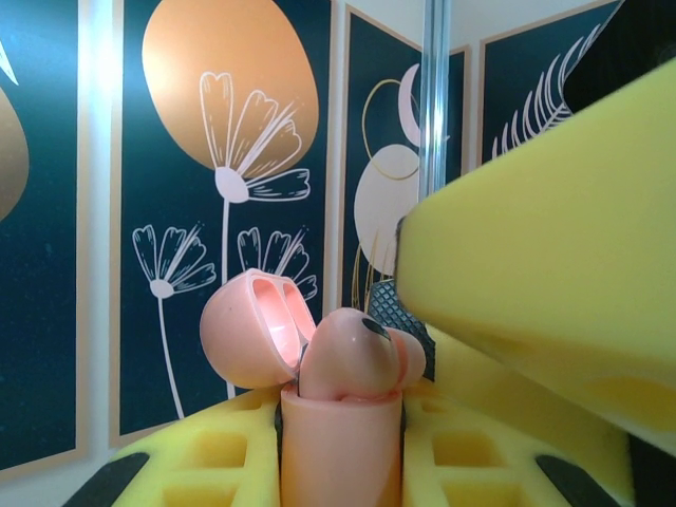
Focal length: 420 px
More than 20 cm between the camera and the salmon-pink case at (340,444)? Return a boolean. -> False
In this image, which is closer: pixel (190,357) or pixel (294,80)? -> Pixel (190,357).
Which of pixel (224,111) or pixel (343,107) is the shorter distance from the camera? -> Pixel (224,111).
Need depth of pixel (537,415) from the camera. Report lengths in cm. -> Roughly 8.7 cm.
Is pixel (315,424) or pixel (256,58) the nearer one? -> Pixel (315,424).
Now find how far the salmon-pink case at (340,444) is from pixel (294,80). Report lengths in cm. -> Roughly 62.8 cm.
